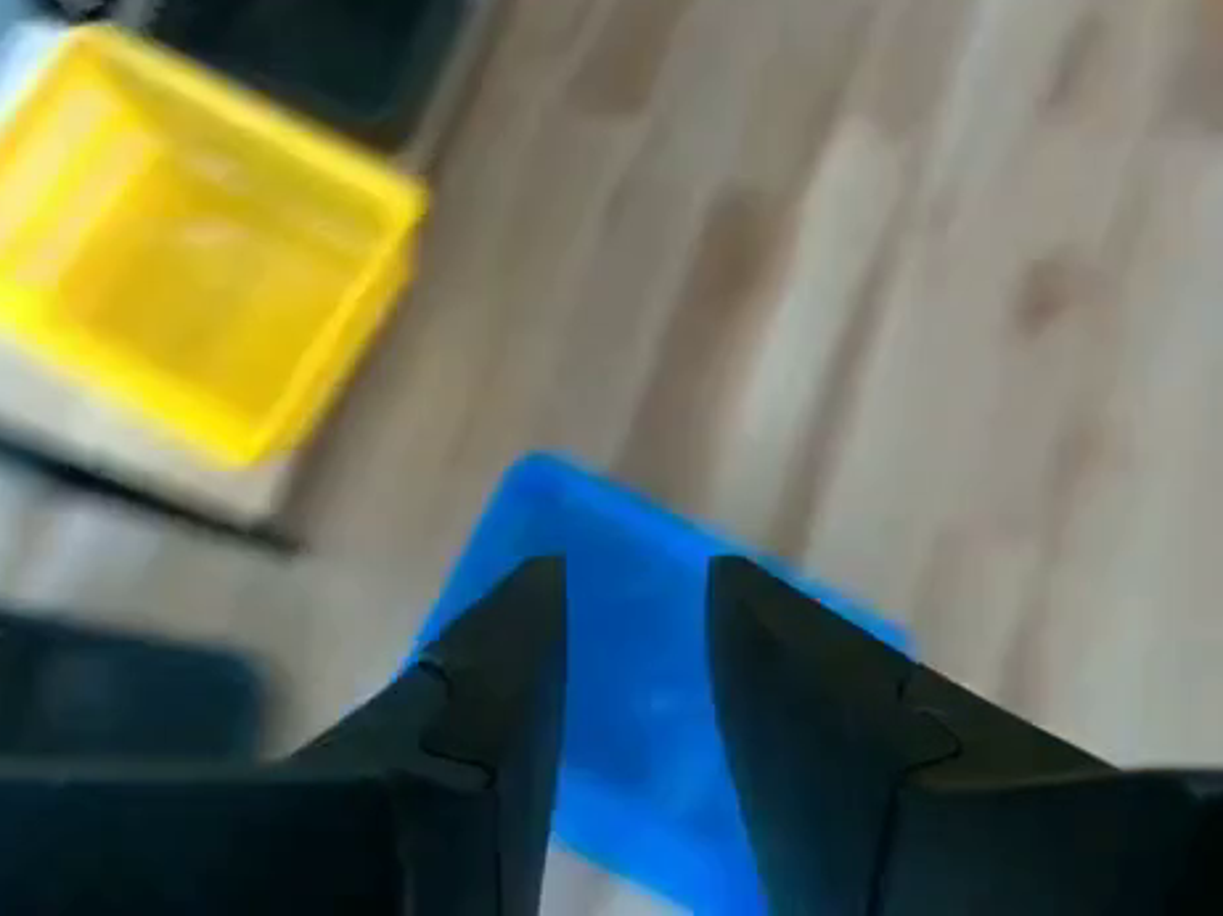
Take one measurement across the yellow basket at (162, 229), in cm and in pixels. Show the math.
Actual span: about 13.2 cm
Edge pixels: (85, 381), (250, 94)
Span in the image = sqrt((250 - 85)^2 + (381 - 94)^2) = 331 px
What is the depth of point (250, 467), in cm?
38.3
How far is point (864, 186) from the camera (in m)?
0.40
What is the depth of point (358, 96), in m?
0.39
